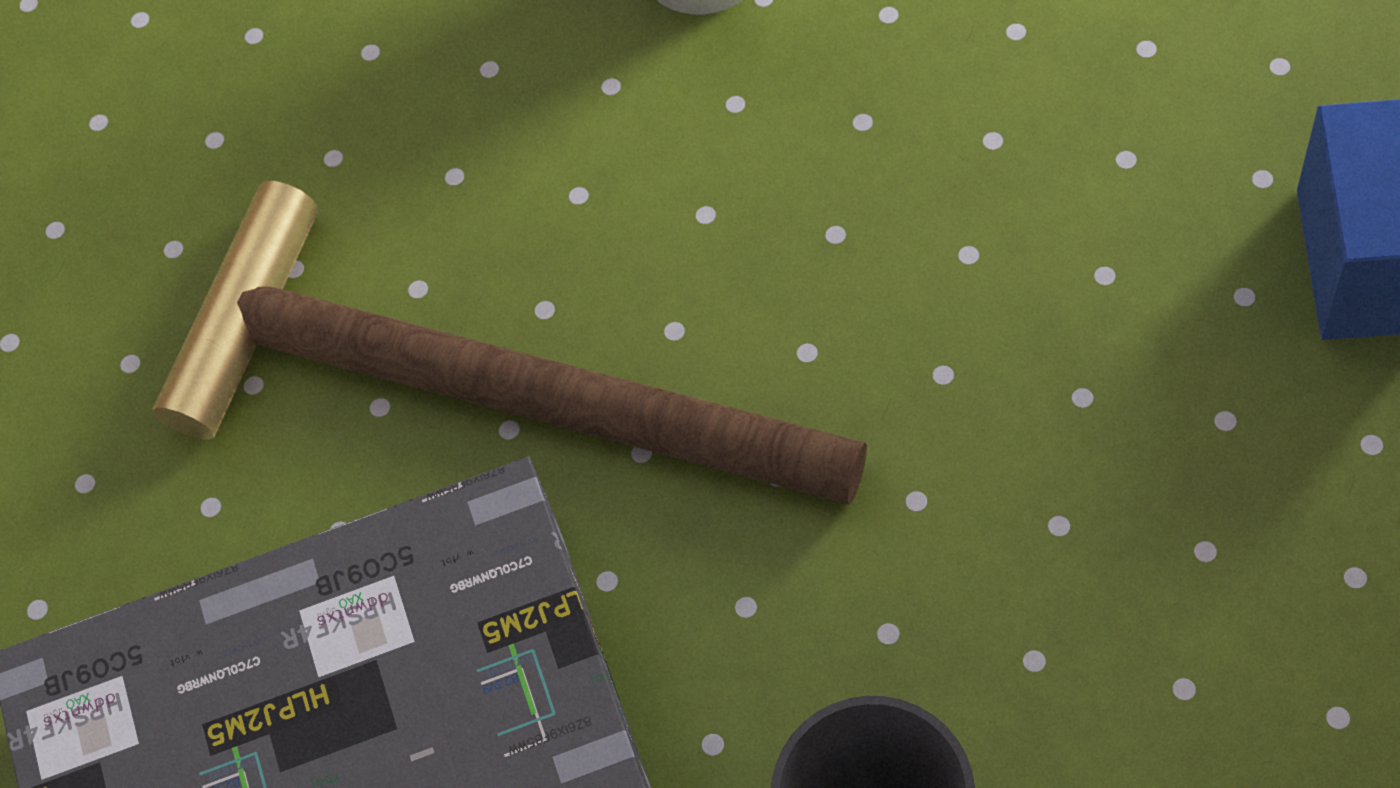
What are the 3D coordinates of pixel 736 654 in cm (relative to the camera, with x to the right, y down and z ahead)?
(1.4, 10.0, 86.1)

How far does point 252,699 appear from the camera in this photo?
810mm

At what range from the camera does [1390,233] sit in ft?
2.744

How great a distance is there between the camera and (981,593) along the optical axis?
2.825 ft

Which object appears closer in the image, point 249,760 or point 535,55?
point 249,760

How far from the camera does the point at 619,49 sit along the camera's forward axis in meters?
0.989

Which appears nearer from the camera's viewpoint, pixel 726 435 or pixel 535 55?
pixel 726 435

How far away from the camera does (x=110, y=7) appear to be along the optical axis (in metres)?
1.030

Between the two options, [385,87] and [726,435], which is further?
[385,87]

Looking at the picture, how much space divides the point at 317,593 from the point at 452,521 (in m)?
0.056

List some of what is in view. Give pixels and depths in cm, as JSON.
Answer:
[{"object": "hammer", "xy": [463, 369], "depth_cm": 90.0}]

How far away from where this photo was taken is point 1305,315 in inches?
35.32

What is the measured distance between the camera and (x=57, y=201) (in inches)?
38.83

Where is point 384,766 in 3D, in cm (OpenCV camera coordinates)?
(-11.1, 13.1, 79.3)

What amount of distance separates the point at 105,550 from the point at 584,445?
198 mm

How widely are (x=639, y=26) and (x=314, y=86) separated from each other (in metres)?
0.147

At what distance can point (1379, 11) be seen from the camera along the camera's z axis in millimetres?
955

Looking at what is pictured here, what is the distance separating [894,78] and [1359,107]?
0.201 metres
